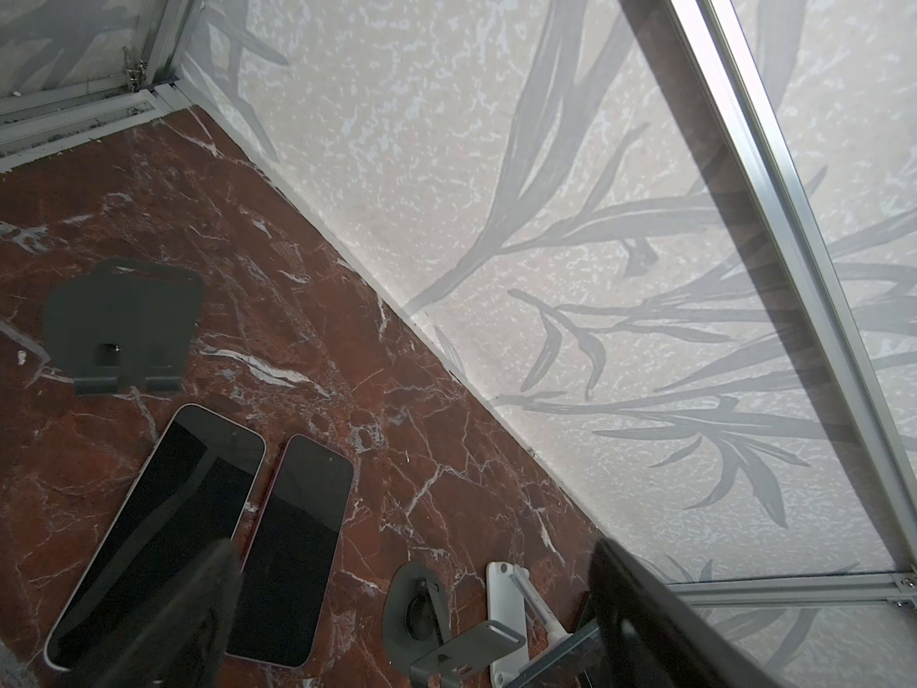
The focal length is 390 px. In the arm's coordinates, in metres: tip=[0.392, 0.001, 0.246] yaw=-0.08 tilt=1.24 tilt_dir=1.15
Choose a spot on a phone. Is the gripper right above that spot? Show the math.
Phone: at (288, 562)
Spot straight below the gripper: (132, 616)
Offset right in the picture ≈ 0.091 m
Offset up in the picture ≈ 0.034 m
Picture right, in the arm's axes = (cos(yaw), sin(yaw)) = (cos(-0.08), sin(-0.08)) = (0.997, -0.080)
Picture up, in the arm's axes = (-sin(yaw), cos(yaw)) = (0.080, 0.997)
Move = offset right × picture right + offset up × picture up = 0.091 × (0.997, -0.080) + 0.034 × (0.080, 0.997) = (0.093, 0.027) m
Goal = tip + move = (0.392, 0.001) + (0.093, 0.027) = (0.485, 0.028) m
Distance to move = √(0.093² + 0.027²) = 0.097 m
Lined up (within 0.02 m)? 0.097 ≥ 0.02, so no
